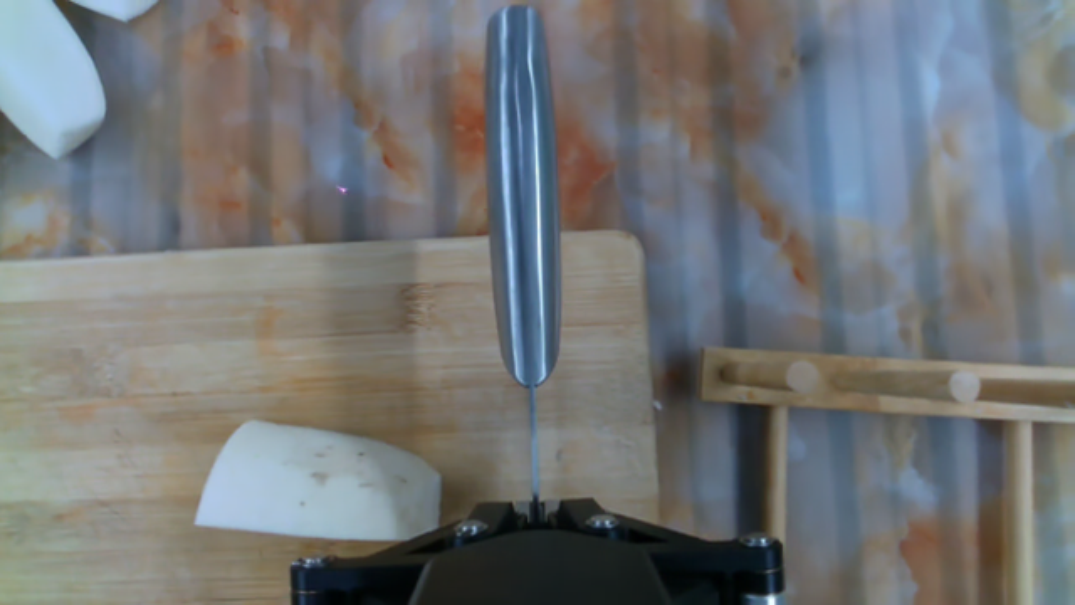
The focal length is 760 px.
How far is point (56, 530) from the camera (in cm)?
30.3
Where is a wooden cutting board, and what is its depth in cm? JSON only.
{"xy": [202, 336], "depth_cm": 30.9}
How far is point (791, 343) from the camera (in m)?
0.32
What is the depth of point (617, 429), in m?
0.30
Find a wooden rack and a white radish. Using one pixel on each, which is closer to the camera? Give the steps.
Wooden rack: at (891, 384), depth ≈ 29.8 cm
White radish: at (319, 483), depth ≈ 27.0 cm
Compare the depths: 27.0 < 29.8
Closer to the camera: white radish
